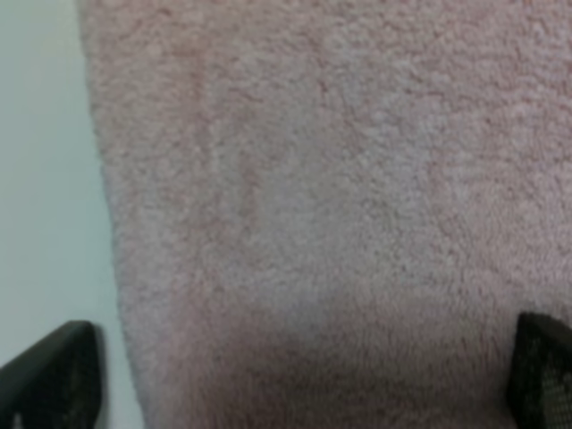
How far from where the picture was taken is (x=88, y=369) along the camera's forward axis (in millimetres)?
112

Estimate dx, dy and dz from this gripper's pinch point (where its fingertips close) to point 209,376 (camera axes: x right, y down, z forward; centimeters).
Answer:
(-2.1, 0.3, -0.4)

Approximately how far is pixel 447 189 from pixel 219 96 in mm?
48

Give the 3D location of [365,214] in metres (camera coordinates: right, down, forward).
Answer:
(0.016, -0.001, 0.108)

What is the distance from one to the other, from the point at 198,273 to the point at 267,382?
0.092 feet

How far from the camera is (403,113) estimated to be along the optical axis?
0.341 ft

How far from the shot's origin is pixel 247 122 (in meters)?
0.105

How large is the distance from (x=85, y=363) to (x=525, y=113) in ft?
0.328

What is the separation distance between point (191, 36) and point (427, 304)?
71 millimetres

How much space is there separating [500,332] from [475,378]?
0.46 inches

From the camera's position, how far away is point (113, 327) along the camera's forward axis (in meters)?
0.114

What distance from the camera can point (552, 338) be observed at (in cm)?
10.4

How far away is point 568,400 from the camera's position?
100 millimetres

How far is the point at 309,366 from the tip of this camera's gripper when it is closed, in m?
0.005

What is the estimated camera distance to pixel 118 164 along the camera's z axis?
0.105 meters

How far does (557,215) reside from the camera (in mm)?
108

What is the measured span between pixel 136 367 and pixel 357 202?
0.059 metres

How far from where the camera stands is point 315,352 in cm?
11.4

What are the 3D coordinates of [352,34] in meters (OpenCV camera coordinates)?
(0.013, -0.034, 0.101)

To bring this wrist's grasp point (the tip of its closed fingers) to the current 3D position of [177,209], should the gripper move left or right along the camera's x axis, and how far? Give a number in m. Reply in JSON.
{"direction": "left", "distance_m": 0.026}

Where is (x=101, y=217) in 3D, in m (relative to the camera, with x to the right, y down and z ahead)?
(-0.036, 0.000, 0.107)
